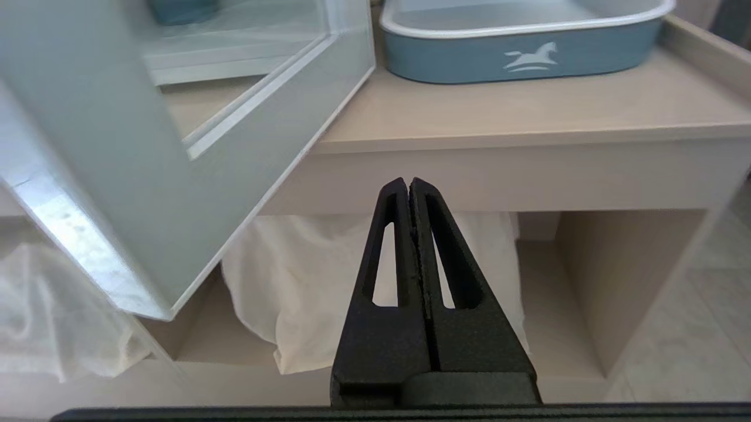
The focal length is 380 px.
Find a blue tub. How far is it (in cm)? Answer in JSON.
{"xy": [460, 41], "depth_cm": 42.1}
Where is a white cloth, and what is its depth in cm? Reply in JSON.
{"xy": [290, 262], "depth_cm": 65.7}
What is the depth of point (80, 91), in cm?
15.0
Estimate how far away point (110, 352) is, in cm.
77.3
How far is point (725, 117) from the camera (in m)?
0.34
